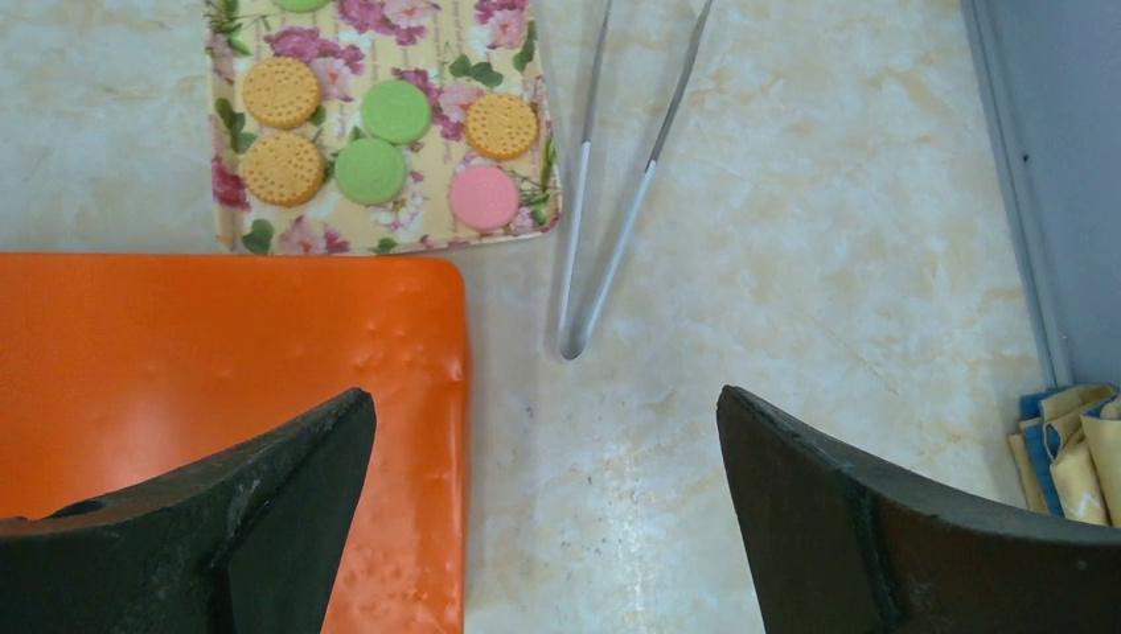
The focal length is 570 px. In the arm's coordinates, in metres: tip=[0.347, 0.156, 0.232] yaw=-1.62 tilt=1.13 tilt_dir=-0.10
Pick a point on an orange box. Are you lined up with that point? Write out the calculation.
Orange box: at (173, 350)
Spot straight below the gripper: (512, 441)
Offset right in the image ≈ -0.166 m
Offset up in the image ≈ 0.036 m
Image right, in the arm's axes = (cos(yaw), sin(yaw)) = (cos(-1.62), sin(-1.62)) = (-0.049, -0.999)
Image up, in the arm's axes = (-sin(yaw), cos(yaw)) = (0.999, -0.049)
Move = offset right × image right + offset up × image up = -0.166 × (-0.049, -0.999) + 0.036 × (0.999, -0.049) = (0.044, 0.164) m
New position = tip + move = (0.347, 0.156) + (0.044, 0.164) = (0.391, 0.320) m
Length of the move = √(0.044² + 0.164²) = 0.170 m
Lined up (within 0.02 m)? 0.170 ≥ 0.02, so no
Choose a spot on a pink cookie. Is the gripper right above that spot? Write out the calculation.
Pink cookie: at (484, 190)
Spot straight below the gripper: (512, 441)
Offset right in the image ≈ -0.023 m
Offset up in the image ≈ 0.160 m
Image right, in the arm's axes = (cos(yaw), sin(yaw)) = (cos(-1.62), sin(-1.62)) = (-0.049, -0.999)
Image up, in the arm's axes = (-sin(yaw), cos(yaw)) = (0.999, -0.049)
Move = offset right × image right + offset up × image up = -0.023 × (-0.049, -0.999) + 0.160 × (0.999, -0.049) = (0.161, 0.015) m
New position = tip + move = (0.347, 0.156) + (0.161, 0.015) = (0.508, 0.171) m
Length of the move = √(0.161² + 0.015²) = 0.162 m
Lined up (within 0.02 m)? 0.162 ≥ 0.02, so no
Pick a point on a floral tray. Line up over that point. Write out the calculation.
Floral tray: at (450, 45)
Spot straight below the gripper: (512, 441)
Offset right in the image ≈ -0.051 m
Offset up in the image ≈ 0.272 m
Image right, in the arm's axes = (cos(yaw), sin(yaw)) = (cos(-1.62), sin(-1.62)) = (-0.049, -0.999)
Image up, in the arm's axes = (-sin(yaw), cos(yaw)) = (0.999, -0.049)
Move = offset right × image right + offset up × image up = -0.051 × (-0.049, -0.999) + 0.272 × (0.999, -0.049) = (0.274, 0.038) m
New position = tip + move = (0.347, 0.156) + (0.274, 0.038) = (0.621, 0.194) m
Length of the move = √(0.274² + 0.038²) = 0.277 m
Lined up already (within 0.02 m)? 0.277 ≥ 0.02, so no
